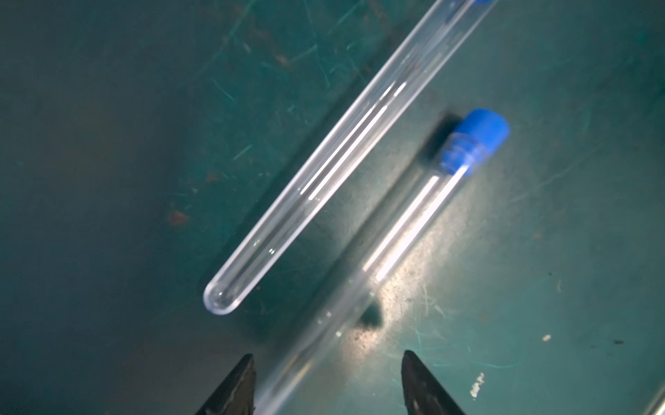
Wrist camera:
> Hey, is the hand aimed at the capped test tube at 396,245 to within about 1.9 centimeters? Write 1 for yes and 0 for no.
0
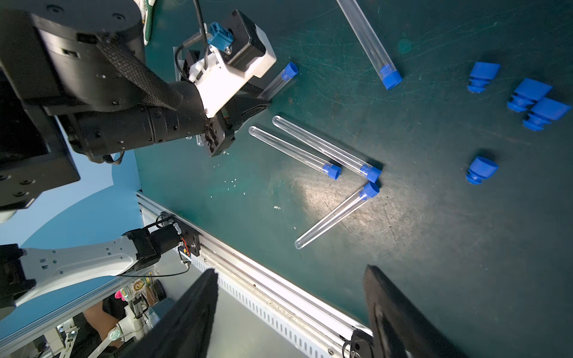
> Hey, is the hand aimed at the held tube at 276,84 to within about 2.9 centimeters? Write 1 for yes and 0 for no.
0
